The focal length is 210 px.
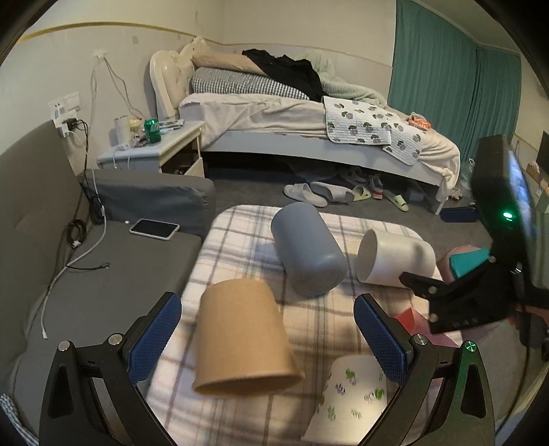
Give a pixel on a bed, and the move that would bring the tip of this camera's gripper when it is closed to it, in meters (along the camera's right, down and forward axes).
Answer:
(308,120), offset (0.245, -0.699, 0.947)

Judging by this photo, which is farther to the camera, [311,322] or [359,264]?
[359,264]

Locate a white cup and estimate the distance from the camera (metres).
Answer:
(394, 257), 0.219 metres

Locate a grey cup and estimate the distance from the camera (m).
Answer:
[308, 248], 0.224 m

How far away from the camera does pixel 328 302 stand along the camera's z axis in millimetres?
243

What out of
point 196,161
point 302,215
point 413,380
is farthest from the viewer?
point 196,161

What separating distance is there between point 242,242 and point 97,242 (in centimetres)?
58.8

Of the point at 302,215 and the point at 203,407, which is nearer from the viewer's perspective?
the point at 203,407

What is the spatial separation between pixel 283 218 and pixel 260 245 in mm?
66

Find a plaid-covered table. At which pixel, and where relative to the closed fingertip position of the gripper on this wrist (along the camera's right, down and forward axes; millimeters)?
(240, 236), offset (-40, -33, 190)

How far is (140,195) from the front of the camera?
1.894ft

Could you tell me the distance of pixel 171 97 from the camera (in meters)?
1.022

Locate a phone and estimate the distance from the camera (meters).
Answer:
[154,229], 0.601 meters

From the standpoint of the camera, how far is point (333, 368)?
0.509 ft

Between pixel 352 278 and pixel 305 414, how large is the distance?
0.187 m

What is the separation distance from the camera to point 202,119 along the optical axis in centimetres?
110.2

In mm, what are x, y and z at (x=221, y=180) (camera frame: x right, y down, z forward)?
(-315, -381, 1433)

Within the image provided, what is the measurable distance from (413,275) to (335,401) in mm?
127

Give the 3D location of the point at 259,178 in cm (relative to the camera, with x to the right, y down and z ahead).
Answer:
(-5.3, -40.7, 147.4)

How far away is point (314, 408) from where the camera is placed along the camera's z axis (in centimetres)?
15.0

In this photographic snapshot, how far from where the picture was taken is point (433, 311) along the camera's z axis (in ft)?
0.421

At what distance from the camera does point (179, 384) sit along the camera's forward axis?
15.9 cm

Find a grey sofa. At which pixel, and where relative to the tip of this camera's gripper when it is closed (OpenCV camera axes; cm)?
(102, 274), offset (-46.4, 7.7, 32.9)
